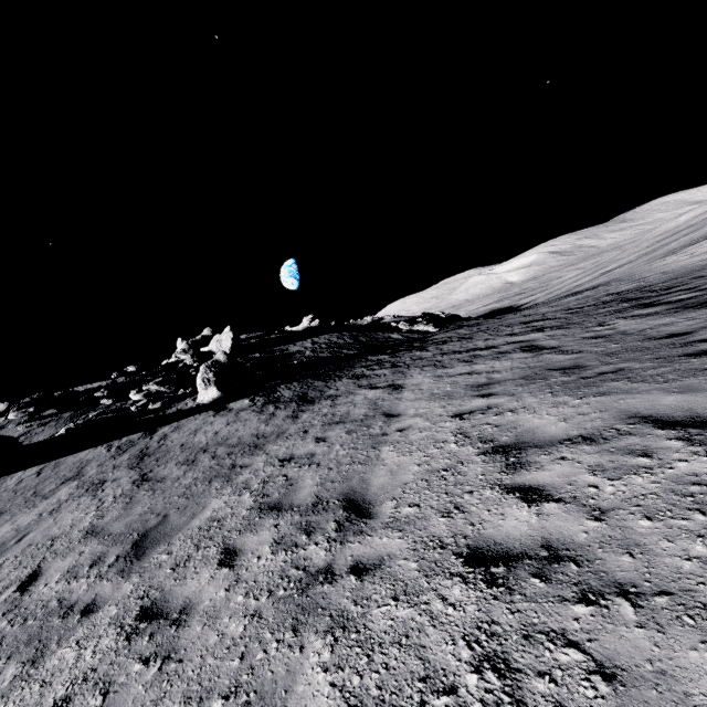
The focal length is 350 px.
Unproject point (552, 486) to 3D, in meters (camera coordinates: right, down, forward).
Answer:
(2.18, 1.45, 3.86)

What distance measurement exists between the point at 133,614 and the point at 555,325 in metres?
15.6

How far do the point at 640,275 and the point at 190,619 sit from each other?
29011 millimetres

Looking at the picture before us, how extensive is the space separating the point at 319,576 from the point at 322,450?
4.21 meters

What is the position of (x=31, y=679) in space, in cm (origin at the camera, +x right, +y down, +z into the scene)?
(-361, 366, 397)

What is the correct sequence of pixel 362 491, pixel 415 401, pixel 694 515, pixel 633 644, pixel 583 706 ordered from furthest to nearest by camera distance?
pixel 415 401, pixel 362 491, pixel 694 515, pixel 633 644, pixel 583 706

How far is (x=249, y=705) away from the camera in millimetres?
2738

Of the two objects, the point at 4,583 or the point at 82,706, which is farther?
the point at 4,583

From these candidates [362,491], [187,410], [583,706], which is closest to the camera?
[583,706]

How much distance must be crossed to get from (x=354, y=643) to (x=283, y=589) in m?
1.33

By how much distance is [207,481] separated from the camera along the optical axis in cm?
845

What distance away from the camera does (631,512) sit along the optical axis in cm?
310

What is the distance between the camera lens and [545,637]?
2.32 meters

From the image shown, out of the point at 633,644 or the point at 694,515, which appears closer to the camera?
the point at 633,644

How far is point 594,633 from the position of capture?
2.22m

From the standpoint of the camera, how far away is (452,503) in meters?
4.32

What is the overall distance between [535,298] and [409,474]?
7657 cm

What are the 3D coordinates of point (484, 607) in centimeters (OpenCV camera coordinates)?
(101, 196, 273)

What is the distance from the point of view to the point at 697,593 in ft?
7.26

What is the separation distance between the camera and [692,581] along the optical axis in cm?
230

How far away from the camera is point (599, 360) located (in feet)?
25.4

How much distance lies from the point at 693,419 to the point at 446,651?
149 inches

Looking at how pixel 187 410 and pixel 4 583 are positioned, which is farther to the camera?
pixel 187 410
